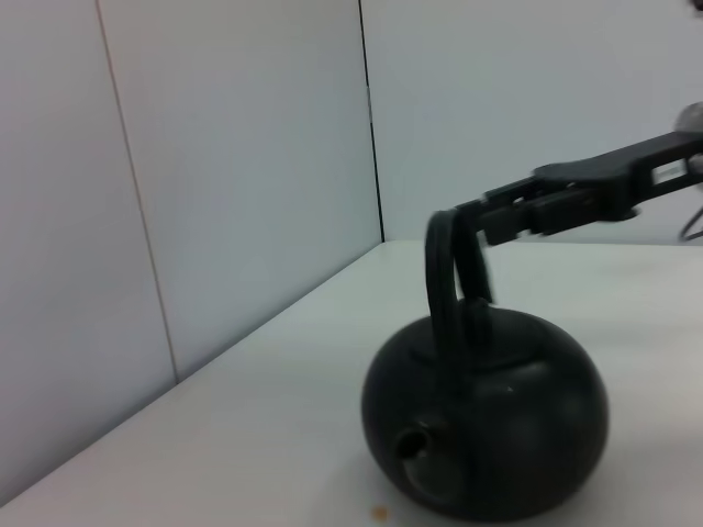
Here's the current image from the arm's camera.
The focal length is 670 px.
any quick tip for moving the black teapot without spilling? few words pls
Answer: keep it upright, move slowly
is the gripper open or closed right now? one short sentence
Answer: It looks closed.
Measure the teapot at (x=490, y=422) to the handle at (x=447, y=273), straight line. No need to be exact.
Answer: 74mm
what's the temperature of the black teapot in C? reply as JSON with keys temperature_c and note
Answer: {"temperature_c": null, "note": "can't tell temperature from a photo"}
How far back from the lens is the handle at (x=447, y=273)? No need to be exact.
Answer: 336mm
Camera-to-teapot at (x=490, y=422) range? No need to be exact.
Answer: 316mm
